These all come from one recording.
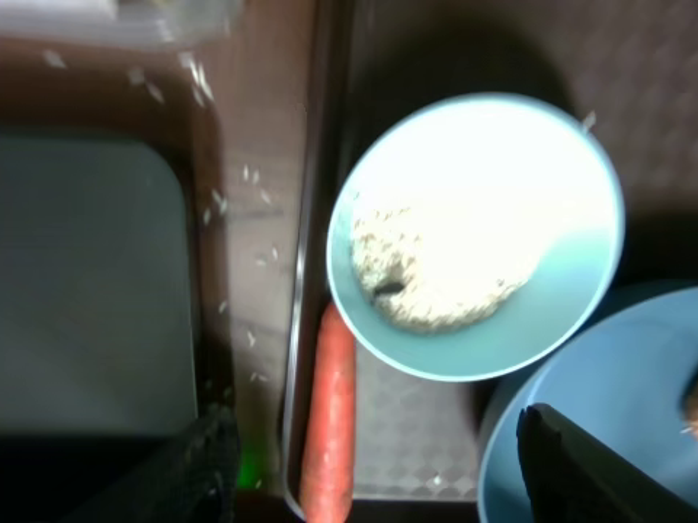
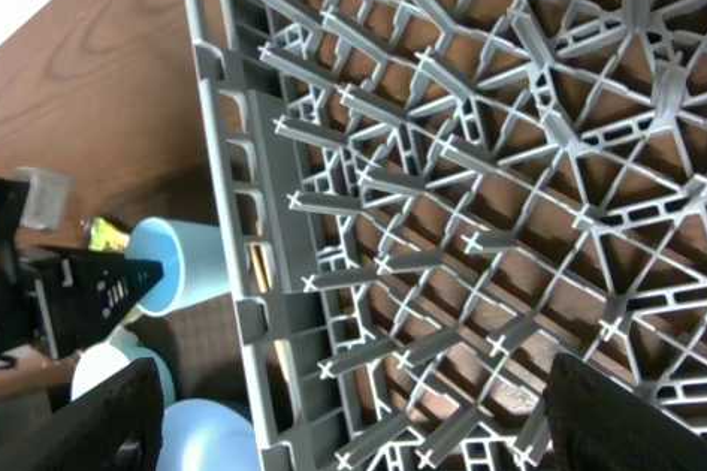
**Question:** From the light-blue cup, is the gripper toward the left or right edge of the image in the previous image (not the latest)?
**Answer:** left

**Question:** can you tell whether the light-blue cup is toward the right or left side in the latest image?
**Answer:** left

